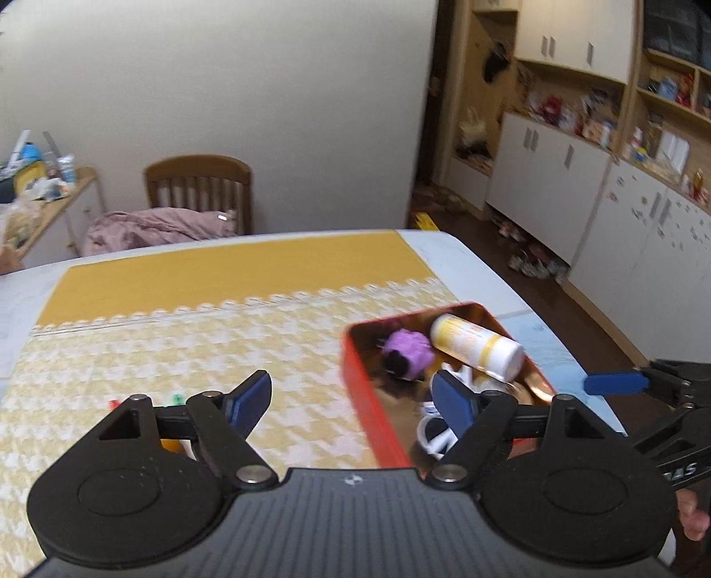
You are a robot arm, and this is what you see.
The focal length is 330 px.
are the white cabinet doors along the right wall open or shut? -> the white cabinet doors on the right are shut.
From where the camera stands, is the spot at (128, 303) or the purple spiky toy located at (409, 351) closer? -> The purple spiky toy located at (409, 351) is in front.
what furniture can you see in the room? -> a table, a wooden chair, cabinets and shelves
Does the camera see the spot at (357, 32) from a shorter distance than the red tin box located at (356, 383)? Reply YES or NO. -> NO.
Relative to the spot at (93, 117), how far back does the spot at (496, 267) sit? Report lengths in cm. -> Roughly 129 centimeters farther from the camera.
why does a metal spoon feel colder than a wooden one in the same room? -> metal conducts heat away from your hand faster than wood does.
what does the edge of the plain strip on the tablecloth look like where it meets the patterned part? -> it has a pale, scalloped, lace-like border running across the cloth.
